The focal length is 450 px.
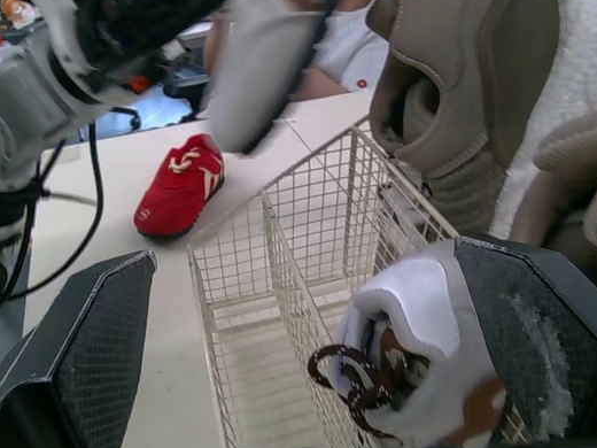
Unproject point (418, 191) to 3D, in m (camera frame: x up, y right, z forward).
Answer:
(0.019, 0.071, 0.271)

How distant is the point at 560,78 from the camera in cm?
19.2

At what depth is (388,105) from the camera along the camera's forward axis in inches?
9.99

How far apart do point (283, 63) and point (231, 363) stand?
0.922 feet

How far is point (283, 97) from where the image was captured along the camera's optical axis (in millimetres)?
188

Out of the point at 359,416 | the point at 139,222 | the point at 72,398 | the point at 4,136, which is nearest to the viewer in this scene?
the point at 72,398

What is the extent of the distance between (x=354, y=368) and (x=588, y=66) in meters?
0.156

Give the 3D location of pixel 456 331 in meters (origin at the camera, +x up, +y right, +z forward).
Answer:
(-0.036, 0.053, 0.150)

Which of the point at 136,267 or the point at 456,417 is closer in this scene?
the point at 136,267

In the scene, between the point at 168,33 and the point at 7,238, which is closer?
the point at 168,33

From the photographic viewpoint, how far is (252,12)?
177 mm

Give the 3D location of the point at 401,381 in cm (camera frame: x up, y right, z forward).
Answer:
(-6.0, 3.9, 17.0)

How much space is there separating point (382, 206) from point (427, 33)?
15.4 cm

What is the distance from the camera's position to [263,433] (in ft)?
1.098

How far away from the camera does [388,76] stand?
0.810ft

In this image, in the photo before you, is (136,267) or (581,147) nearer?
(136,267)

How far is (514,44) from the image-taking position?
7.39 inches

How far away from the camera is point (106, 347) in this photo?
0.233 ft

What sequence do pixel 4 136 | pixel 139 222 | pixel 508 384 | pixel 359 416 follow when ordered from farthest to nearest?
pixel 139 222, pixel 4 136, pixel 359 416, pixel 508 384

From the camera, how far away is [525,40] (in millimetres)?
187

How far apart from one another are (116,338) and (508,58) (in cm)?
18.8

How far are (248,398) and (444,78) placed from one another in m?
0.280
